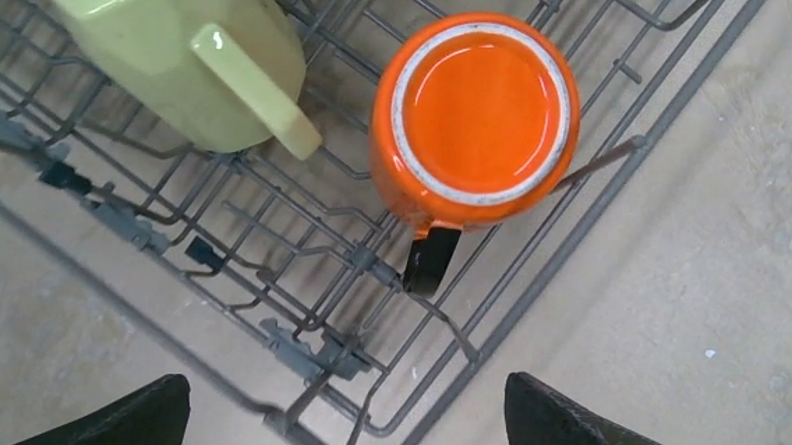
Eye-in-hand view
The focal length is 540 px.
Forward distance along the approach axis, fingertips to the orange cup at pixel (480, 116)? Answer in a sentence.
Along the gripper's pointing direction, the orange cup at pixel (480, 116) lies ahead of the fingertips by 11.2 centimetres.
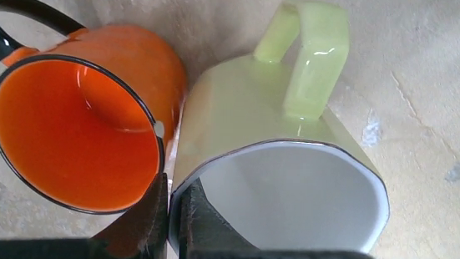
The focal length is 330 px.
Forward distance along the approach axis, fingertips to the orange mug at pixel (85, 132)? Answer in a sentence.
Along the gripper's pointing direction, the orange mug at pixel (85, 132) lies ahead of the fingertips by 6.0 centimetres.
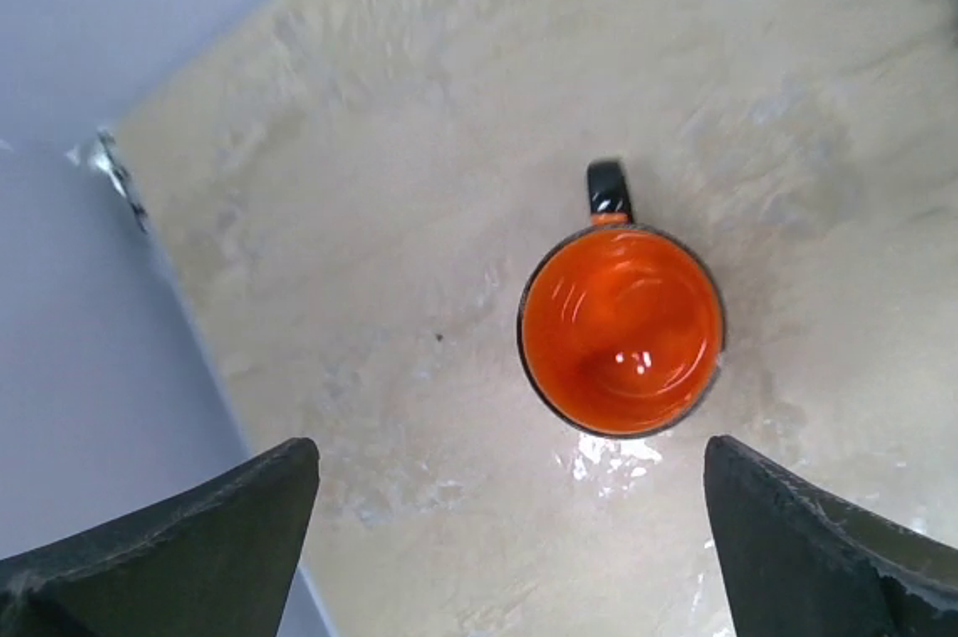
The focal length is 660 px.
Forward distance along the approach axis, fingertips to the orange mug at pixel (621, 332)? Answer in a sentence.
Along the gripper's pointing direction, the orange mug at pixel (621, 332) lies ahead of the fingertips by 15.3 centimetres.
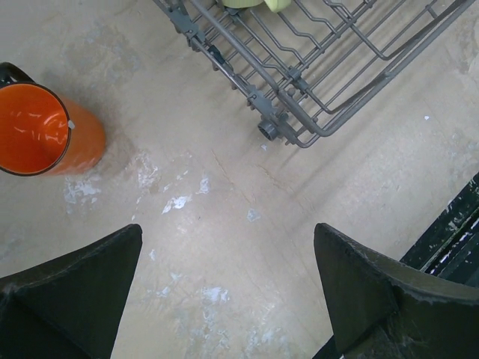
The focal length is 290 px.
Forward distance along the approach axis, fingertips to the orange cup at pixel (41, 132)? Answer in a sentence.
Along the gripper's pointing direction, the orange cup at pixel (41, 132) lies ahead of the fingertips by 19.4 centimetres.
